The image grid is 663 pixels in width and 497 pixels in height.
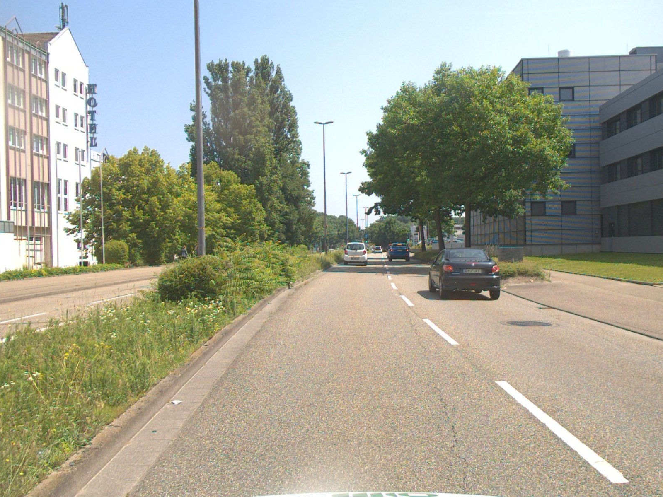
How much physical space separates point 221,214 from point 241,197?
6.22m

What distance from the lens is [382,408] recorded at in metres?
6.34

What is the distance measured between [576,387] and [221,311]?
5526 millimetres

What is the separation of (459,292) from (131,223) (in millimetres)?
37313

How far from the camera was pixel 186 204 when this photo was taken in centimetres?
5867

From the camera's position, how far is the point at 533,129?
36.5 meters

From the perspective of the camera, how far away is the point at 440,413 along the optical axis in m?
6.24

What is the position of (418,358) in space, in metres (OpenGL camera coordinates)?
(1.18, -1.43, -9.09)

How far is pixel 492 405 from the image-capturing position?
6.50m

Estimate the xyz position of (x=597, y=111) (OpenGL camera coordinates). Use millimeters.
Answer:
(21600, 10627, -53719)

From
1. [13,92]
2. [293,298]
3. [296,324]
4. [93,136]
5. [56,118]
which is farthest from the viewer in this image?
[93,136]

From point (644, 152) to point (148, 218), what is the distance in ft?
114

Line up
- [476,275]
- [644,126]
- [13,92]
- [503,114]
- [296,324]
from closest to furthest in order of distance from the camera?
[296,324]
[476,275]
[503,114]
[644,126]
[13,92]

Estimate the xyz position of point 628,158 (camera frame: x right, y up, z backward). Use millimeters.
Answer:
(21057, 6075, -46861)

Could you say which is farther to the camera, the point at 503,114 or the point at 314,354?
the point at 503,114

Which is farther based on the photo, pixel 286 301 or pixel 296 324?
pixel 286 301

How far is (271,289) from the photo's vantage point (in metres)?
18.2

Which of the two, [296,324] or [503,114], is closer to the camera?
[296,324]

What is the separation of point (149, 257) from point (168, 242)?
2787 millimetres

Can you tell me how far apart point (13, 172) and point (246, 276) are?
41.5 m

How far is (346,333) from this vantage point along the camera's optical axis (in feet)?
37.8

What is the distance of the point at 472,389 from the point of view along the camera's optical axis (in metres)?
7.16

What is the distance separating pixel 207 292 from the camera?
42.8 feet
